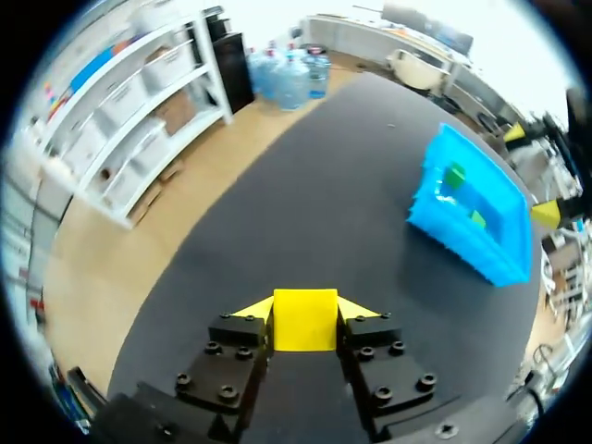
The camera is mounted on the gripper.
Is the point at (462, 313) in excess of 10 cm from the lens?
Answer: Yes.
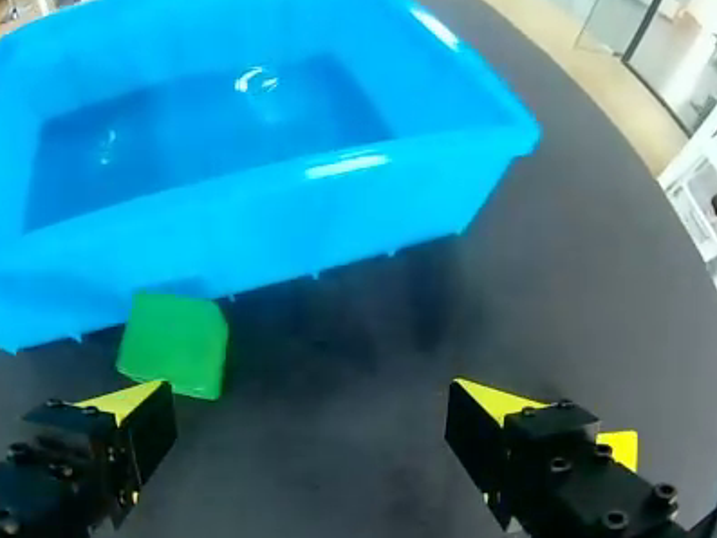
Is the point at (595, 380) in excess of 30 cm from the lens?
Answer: No.
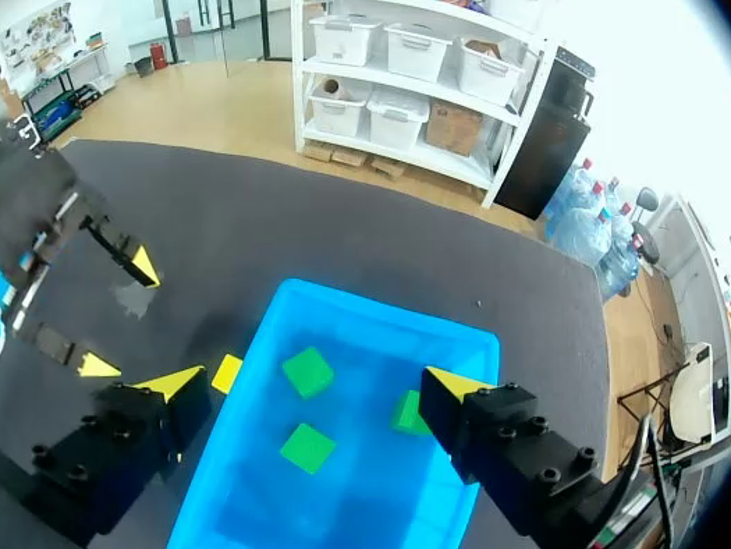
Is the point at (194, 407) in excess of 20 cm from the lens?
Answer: No.
